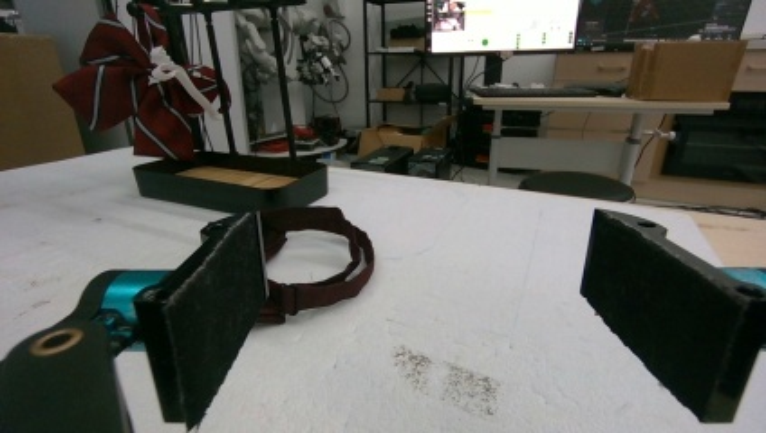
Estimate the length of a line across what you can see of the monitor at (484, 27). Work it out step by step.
True size ≈ 59.0 cm
Endpoints: (427, 27), (575, 27)
Size in pixels = 575 - 427 = 148 px
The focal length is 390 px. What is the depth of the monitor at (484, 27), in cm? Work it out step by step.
Distance = focal length · true size / size in pixels = 390 · 59.0 / 148 = 155.5 cm
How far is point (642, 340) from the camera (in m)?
0.08
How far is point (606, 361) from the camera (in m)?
0.19
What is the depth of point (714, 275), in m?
0.07
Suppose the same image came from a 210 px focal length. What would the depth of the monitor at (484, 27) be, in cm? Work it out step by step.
Distance = focal length · true size / size in pixels = 210 · 59.0 / 148 = 83.7 cm
